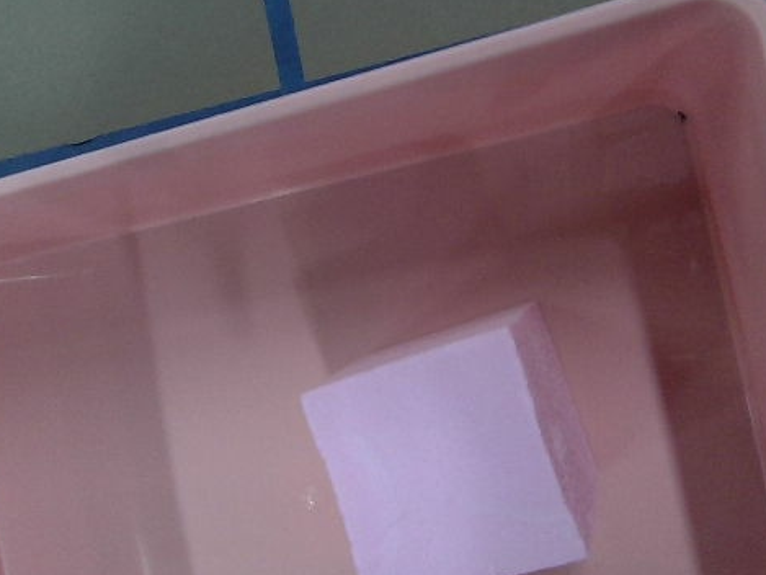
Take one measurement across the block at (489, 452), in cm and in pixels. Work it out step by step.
Actual span ≈ 7.7 cm
Opposite edges: (339, 500), (579, 424)
Span in pixels = √((579 - 339)² + (500 - 424)²) = 252 px
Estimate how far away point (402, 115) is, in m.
0.191
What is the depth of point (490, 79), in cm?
17.2
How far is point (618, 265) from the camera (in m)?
0.244
